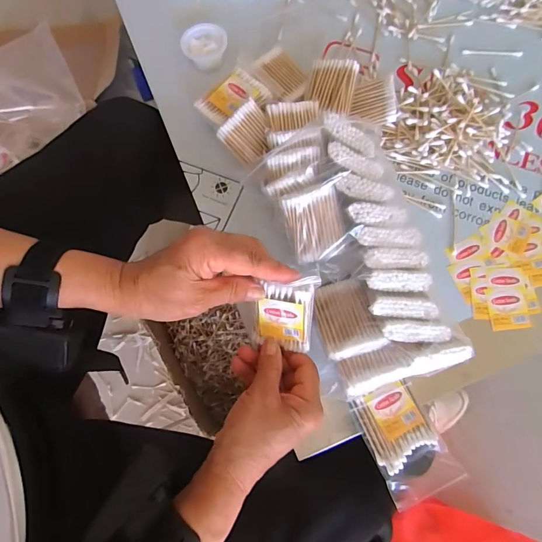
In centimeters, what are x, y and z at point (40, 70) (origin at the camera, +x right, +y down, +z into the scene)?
(-55.1, -47.9, 89.1)

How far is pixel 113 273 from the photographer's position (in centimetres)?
28.1

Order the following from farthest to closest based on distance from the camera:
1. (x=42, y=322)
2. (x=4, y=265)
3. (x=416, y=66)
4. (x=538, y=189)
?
1. (x=416, y=66)
2. (x=538, y=189)
3. (x=42, y=322)
4. (x=4, y=265)

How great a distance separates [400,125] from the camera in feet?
1.397

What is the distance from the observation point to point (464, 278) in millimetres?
393

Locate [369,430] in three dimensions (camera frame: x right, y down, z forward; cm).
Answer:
(9.2, 14.9, 34.7)

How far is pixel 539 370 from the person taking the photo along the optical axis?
2.882ft

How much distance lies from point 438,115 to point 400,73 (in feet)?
0.315

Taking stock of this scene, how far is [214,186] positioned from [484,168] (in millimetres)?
304

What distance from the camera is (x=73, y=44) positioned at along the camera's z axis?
107.9 cm

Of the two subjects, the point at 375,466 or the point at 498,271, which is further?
the point at 498,271

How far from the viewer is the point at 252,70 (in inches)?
17.15

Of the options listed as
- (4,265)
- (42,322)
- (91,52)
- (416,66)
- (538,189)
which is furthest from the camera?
(91,52)

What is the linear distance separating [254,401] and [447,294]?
0.763 ft

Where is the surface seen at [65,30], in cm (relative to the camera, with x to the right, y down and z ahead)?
(-59.2, -69.1, 107.1)

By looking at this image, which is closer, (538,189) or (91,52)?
(538,189)

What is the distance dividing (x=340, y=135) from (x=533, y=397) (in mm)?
815

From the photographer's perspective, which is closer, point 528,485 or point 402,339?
point 402,339

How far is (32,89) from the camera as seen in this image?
0.884m

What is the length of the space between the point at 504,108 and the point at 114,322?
80.1 centimetres

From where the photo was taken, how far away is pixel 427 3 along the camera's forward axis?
481 millimetres

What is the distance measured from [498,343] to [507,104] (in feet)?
0.914

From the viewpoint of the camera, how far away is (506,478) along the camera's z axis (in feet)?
2.441
